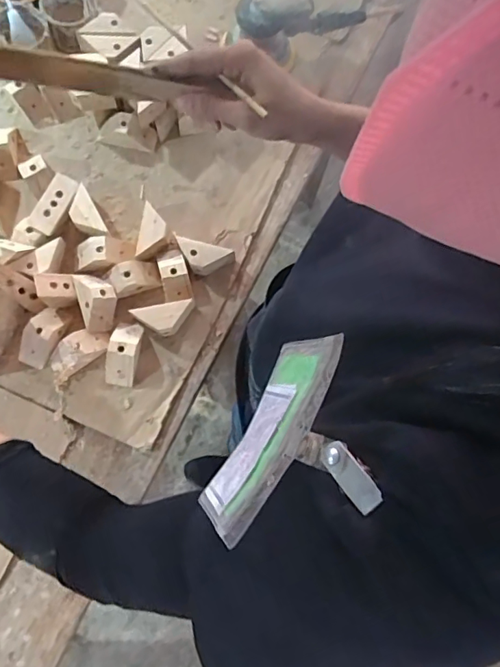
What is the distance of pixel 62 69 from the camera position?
1.219 feet

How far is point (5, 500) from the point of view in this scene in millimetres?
357

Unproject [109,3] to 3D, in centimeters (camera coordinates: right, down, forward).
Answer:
(-22.8, -53.4, 81.1)

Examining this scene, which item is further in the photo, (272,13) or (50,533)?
(272,13)

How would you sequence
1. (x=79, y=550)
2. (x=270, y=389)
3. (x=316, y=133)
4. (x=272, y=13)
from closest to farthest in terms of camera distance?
(x=270, y=389) → (x=79, y=550) → (x=316, y=133) → (x=272, y=13)

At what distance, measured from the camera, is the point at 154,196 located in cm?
73.1

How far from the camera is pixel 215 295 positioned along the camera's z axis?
2.327 feet

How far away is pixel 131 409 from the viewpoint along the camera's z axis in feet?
2.15

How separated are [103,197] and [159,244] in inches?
4.89

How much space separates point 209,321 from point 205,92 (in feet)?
1.11

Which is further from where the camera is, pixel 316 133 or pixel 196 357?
pixel 196 357

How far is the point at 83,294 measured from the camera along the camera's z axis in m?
0.66

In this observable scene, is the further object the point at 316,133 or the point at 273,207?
the point at 273,207

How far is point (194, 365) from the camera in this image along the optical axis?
26.88 inches

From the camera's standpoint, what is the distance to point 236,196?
746 mm

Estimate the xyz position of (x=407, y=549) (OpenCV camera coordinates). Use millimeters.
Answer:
(50, 68, 158)

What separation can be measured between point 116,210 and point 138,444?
333 mm

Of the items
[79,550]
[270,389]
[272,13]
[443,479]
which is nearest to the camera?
[443,479]

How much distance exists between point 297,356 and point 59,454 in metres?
0.50

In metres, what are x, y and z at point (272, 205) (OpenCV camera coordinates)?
(0.034, -0.192, 0.752)

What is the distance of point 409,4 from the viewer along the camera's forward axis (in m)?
0.86

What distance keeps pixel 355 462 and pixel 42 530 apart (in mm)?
262

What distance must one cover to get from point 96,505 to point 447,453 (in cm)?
28.8
